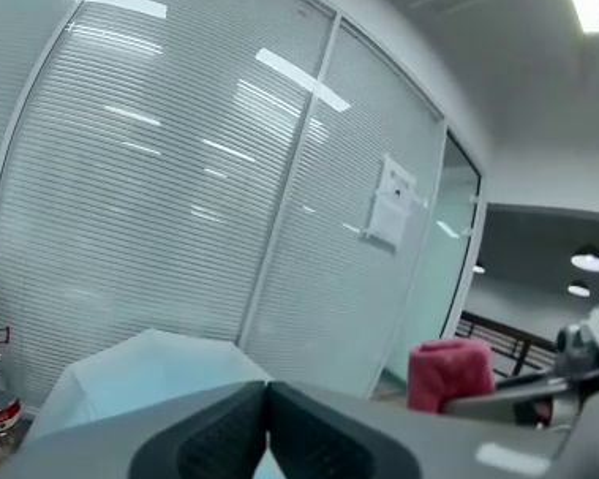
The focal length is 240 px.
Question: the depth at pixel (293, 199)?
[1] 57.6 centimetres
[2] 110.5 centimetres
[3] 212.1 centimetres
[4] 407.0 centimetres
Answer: 2

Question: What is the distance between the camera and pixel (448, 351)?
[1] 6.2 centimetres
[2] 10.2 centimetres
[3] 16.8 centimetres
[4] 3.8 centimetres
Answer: 3

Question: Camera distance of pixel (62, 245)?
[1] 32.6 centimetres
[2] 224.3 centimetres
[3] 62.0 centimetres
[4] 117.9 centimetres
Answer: 3

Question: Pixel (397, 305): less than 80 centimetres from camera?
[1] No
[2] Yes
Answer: 1

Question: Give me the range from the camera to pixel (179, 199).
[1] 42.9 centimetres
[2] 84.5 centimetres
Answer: 2

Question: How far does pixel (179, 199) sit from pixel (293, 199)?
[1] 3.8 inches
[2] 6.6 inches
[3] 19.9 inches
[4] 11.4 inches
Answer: 3

